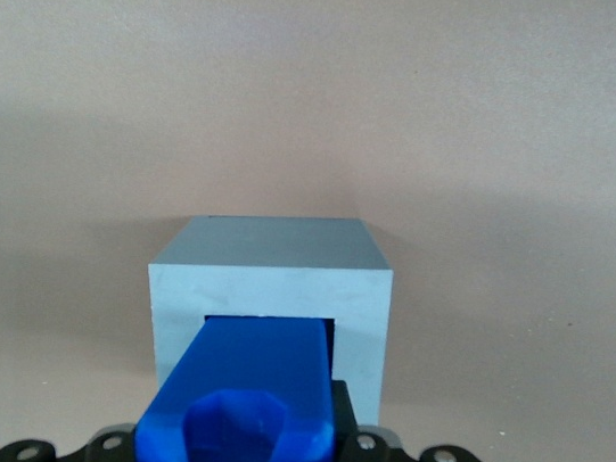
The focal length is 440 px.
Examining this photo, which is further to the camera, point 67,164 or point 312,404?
point 67,164

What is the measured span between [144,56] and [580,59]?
0.705 feet

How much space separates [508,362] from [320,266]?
6.63 inches

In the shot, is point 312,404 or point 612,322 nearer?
point 312,404

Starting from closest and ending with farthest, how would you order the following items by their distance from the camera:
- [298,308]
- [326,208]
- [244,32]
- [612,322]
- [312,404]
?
[312,404] < [298,308] < [244,32] < [326,208] < [612,322]

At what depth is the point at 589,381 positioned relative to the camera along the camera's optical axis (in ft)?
0.90

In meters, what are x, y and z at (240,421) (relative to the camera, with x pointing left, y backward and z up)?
(0.018, -0.113, -0.050)

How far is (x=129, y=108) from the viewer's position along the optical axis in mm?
217

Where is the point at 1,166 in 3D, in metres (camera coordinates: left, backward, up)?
(0.159, -0.221, 0.034)

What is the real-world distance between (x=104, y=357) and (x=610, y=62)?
1.036 ft

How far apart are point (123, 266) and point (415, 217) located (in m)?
0.16

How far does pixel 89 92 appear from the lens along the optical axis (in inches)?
8.43

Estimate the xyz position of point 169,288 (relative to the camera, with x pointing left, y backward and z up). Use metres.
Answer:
(0.051, -0.160, -0.021)

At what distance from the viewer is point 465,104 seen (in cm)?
22.5

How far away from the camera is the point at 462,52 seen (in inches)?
8.62

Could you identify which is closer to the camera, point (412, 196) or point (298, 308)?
point (298, 308)

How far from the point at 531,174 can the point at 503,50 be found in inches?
2.57

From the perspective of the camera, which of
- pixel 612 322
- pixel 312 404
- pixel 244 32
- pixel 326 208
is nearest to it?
pixel 312 404

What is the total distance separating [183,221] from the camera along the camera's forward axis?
23.4 centimetres

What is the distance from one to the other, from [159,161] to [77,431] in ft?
0.59

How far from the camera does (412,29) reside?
0.21 m

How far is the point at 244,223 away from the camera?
22.1 centimetres

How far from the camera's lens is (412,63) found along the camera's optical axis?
219mm
